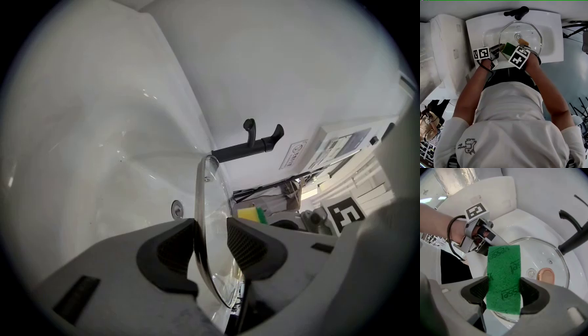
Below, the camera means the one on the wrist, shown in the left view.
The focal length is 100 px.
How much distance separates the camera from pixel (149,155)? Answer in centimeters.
15.9 cm
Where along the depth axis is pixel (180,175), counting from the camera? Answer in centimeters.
23.1 cm
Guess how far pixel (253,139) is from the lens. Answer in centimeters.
24.4 cm
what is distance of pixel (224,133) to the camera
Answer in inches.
12.6 in
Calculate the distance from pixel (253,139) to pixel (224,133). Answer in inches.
4.4 in
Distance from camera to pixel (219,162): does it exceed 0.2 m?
Yes
